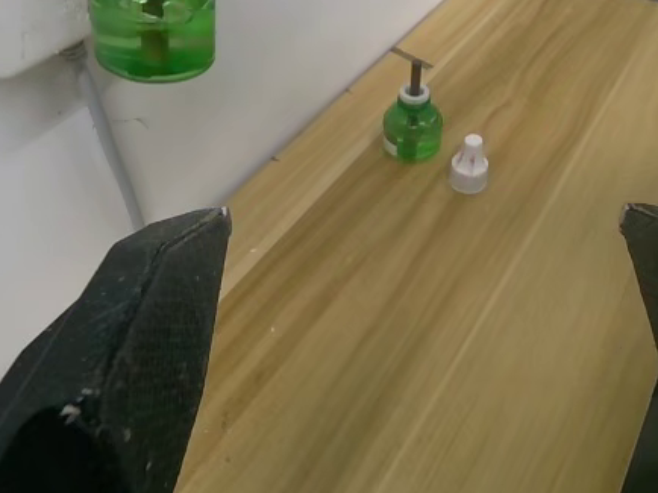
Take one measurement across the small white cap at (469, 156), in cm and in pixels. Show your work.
True size ≈ 4.2 cm
Edges: (469, 135), (469, 193)
Apparent size = 193 - 135 = 58 px
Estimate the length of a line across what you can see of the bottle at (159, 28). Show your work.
True size ≈ 3.7 cm
Edges: (93, 28), (214, 28)
Apparent size = 214 - 93 = 121 px
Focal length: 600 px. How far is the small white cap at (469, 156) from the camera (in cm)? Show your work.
Distance = focal length * true size / apparent size = 600 * 4.2 / 58 = 43.4 cm
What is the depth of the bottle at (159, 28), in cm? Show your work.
Distance = focal length * true size / apparent size = 600 * 3.7 / 121 = 18.3 cm
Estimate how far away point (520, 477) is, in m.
0.308
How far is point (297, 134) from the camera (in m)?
0.518
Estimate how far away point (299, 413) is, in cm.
33.4
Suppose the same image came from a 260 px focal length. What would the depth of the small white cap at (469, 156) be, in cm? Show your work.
Distance = focal length * true size / apparent size = 260 * 4.2 / 58 = 18.8 cm
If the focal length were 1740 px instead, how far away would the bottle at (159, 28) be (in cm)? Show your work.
Distance = focal length * true size / apparent size = 1740 * 3.7 / 121 = 53.2 cm
